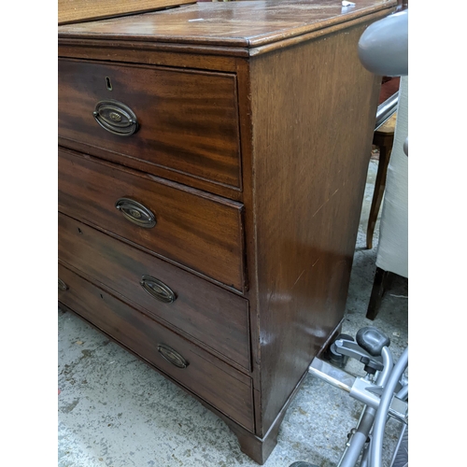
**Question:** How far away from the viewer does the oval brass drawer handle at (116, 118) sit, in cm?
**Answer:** 117.4

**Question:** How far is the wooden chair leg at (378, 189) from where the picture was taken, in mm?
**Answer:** 2121

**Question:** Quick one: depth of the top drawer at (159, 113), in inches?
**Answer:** 43.0

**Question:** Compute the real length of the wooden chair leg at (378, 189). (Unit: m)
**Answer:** 0.373

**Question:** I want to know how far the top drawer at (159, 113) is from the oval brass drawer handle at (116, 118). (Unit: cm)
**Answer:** 12.1

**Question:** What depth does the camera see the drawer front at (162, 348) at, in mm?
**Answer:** 1545

